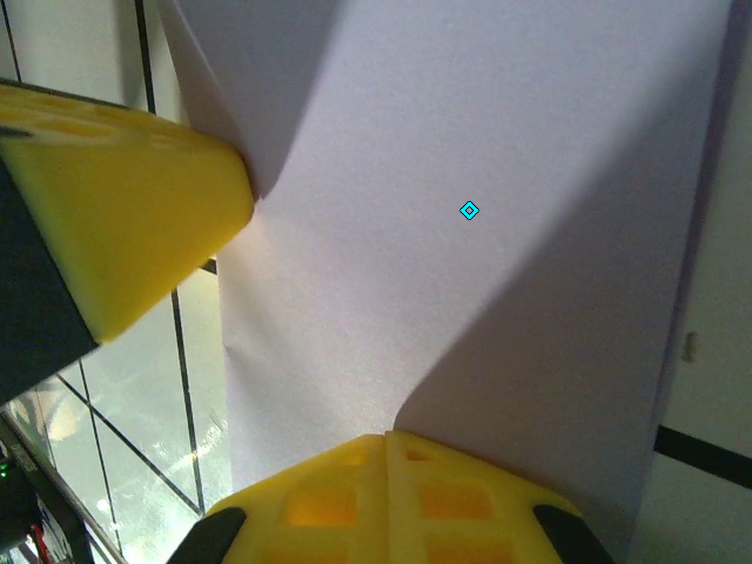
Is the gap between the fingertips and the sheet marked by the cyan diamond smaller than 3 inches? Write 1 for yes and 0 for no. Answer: 1
